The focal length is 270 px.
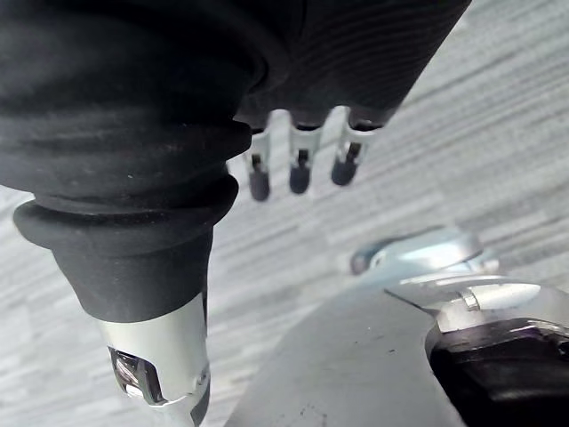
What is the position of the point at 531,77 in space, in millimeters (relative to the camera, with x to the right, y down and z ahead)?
(404, -232, 423)

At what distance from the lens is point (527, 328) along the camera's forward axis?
0.403 ft

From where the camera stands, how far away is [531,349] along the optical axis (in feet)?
0.401

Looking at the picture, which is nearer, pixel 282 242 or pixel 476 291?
pixel 476 291

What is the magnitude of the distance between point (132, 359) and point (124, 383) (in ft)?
0.127

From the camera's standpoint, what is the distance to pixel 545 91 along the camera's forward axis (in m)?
0.415

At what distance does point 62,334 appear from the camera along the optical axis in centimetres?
77.1

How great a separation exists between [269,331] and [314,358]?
19.29 inches

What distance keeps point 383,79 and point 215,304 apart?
0.596 m

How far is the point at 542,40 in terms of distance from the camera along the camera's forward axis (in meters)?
0.420

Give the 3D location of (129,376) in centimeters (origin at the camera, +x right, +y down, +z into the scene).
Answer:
(-5.6, 5.8, 10.2)

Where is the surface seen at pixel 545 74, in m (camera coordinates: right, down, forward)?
(0.422, -0.235, 0.416)

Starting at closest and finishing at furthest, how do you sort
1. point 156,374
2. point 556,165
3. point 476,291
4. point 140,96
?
point 140,96 → point 156,374 → point 476,291 → point 556,165

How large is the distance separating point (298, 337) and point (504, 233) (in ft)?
1.529

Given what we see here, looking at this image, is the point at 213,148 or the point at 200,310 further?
the point at 200,310

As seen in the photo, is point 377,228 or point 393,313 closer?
point 393,313

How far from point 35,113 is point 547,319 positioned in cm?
18.8

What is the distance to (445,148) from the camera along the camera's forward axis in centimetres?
46.0

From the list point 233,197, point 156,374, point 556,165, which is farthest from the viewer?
point 556,165

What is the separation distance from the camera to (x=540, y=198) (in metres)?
0.409

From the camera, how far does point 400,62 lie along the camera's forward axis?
64 millimetres

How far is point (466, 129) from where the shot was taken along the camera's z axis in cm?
45.1

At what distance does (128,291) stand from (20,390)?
1200 millimetres
